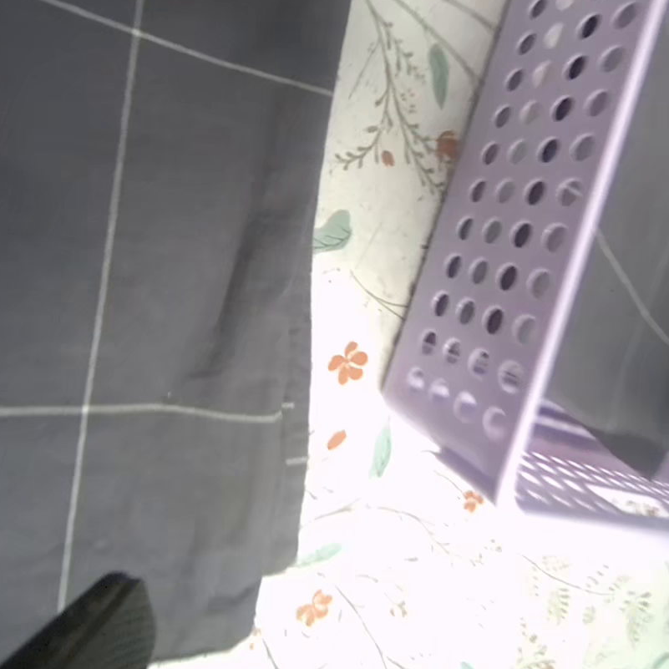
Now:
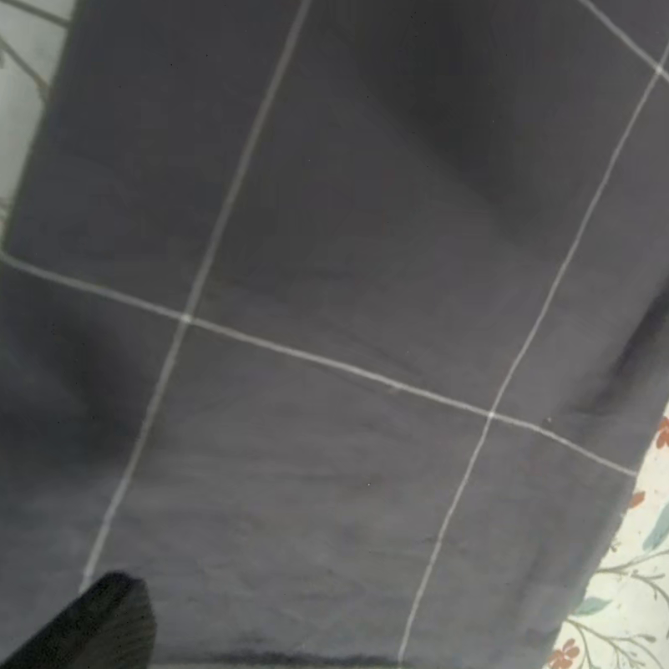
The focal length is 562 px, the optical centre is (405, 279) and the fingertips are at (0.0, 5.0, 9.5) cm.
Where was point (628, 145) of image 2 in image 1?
[135, 112]
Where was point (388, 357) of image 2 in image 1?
out of view
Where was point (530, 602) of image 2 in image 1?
[204, 573]
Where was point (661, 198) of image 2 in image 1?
[210, 157]
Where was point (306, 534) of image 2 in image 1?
out of view
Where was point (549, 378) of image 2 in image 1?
[149, 355]
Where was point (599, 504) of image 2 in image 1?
[246, 458]
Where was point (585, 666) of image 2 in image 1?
[346, 607]
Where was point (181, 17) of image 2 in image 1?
out of view
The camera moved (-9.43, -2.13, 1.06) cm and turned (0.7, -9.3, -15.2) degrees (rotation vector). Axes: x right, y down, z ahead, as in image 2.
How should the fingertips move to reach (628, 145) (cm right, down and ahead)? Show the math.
Same point in image 1: (135, 112)
Lens distortion: small
Without the rotation = (135, 112) rotated by (-0.7, 9.3, 15.2) degrees = (288, 79)
Parallax in x = 288 - 628 = -340 px
Pixels from centre = 288 - 405 = -117 px
Depth = (focal length * move right - pixels from centre * move ahead) / parallax = (562 * (-9.43) - (-117) * 1.06) / (-340) = (-5299.66 - (-124.02)) / (-340) = -5175.64 / (-340) = 15.2 cm
Right of the camera ~ 6.0 cm
Down from the camera ~ -3.4 cm
From the fingertips = (right, down, depth) - fingertips = (6.0, -3.4, 15.2) - (0.0, 5.0, 9.5) = (6.0, -8.4, 5.7) cm
If I closed now, would that point be between the fingertips? no
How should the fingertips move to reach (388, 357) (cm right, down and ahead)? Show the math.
Same point in image 1: out of view, so can't triangulate
Depth by eye ~ 14.1 cm
Right of the camera ~ -0.4 cm
Down from the camera ~ 1.8 cm
From the fingertips = (right, down, depth) - fingertips = (-0.4, 1.8, 14.1) - (0.0, 5.0, 9.5) = (-0.4, -3.2, 4.6) cm
If I closed now, would that point be between the fingertips? no
